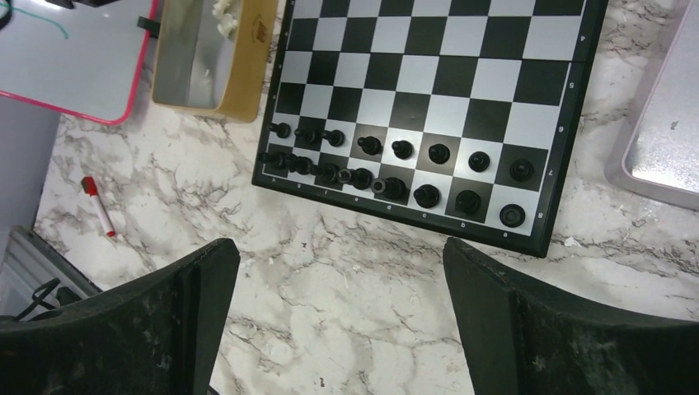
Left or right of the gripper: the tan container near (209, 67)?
left
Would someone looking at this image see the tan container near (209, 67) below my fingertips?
no
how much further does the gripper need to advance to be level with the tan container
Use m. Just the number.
0.318
